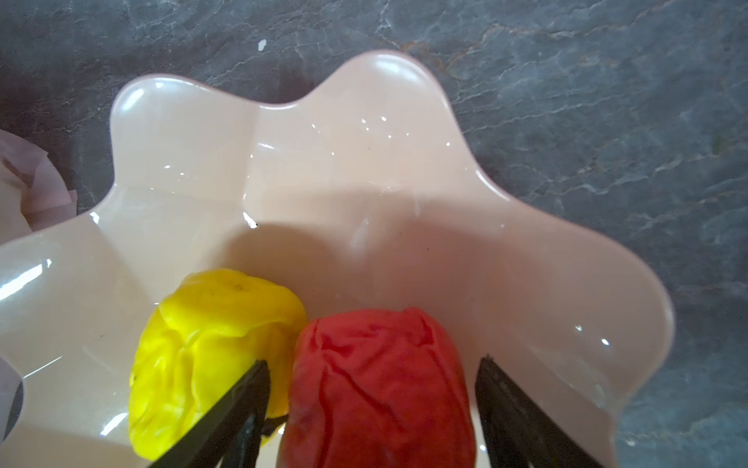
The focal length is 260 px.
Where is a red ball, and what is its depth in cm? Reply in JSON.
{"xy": [380, 405], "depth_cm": 7.4}
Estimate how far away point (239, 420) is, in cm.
7.4
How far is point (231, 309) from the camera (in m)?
0.10
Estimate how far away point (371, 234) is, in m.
0.13
